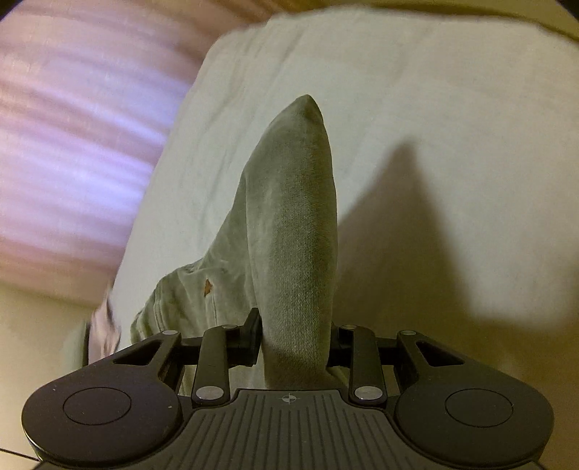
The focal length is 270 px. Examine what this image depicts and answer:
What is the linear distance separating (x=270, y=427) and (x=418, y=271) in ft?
0.629

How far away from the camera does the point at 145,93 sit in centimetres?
121.0

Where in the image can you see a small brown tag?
(207,287)

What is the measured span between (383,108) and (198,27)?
1515mm

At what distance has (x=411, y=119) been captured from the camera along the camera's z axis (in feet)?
0.752

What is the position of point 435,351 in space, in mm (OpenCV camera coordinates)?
(51, 33, 77)

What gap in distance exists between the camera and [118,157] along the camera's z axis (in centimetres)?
133.1

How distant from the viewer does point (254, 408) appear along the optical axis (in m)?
0.055

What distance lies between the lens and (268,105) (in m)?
0.427

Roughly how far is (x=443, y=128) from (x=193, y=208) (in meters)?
0.516

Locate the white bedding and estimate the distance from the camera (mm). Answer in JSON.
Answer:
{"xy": [416, 109], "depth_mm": 226}

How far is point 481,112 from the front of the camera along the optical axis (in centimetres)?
17.4

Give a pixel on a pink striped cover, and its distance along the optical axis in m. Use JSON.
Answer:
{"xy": [72, 145], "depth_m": 1.120}

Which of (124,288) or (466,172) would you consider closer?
(466,172)

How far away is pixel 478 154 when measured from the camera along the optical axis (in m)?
0.176

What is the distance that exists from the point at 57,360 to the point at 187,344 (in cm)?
188.6

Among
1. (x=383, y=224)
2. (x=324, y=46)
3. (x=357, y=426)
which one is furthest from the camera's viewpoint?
(x=324, y=46)

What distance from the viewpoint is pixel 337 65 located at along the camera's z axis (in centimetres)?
31.4

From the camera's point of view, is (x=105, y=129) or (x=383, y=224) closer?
(x=383, y=224)

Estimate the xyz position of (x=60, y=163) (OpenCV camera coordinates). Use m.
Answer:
(-1.270, -0.523, 1.122)
